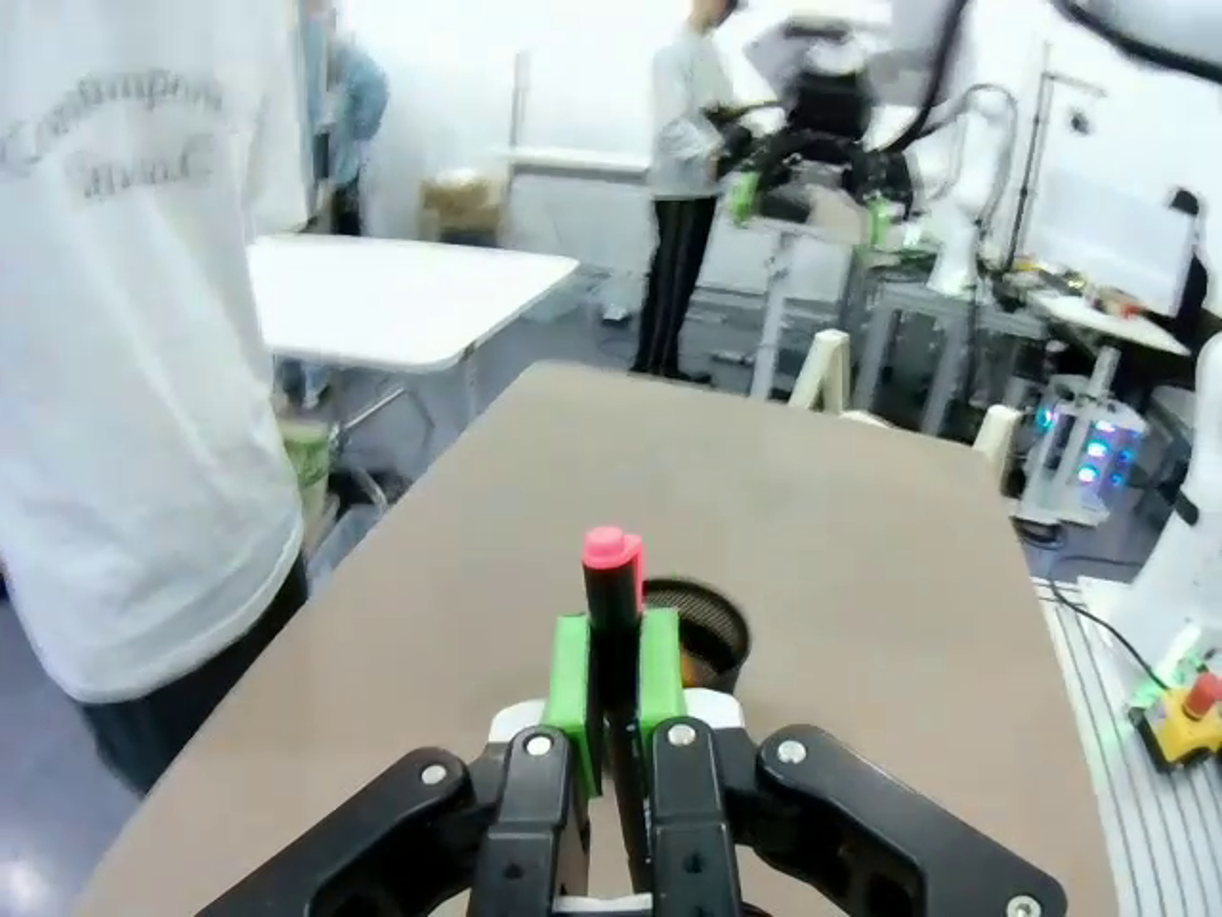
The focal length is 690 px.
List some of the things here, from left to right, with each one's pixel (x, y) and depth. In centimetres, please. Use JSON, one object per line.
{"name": "white folding table", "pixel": [396, 308], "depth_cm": 105.8}
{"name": "cardboard box", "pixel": [453, 201], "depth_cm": 359.6}
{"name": "black mesh pen holder", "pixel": [715, 635], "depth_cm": 39.5}
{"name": "beige chair", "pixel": [825, 371], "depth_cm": 130.3}
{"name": "whiteboard", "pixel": [1110, 235], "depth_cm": 191.6}

